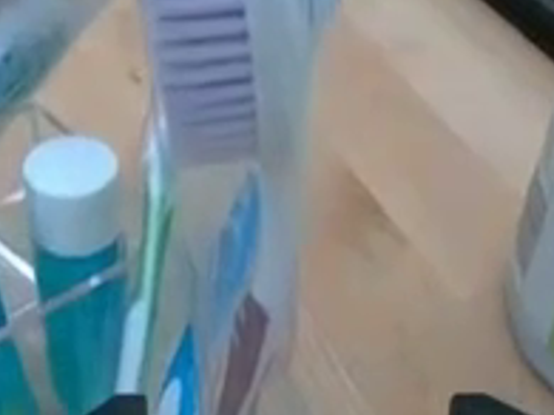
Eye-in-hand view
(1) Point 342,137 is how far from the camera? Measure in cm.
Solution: about 37.0 centimeters
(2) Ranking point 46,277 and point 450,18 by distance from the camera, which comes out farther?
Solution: point 450,18
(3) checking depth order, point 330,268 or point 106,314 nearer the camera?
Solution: point 106,314
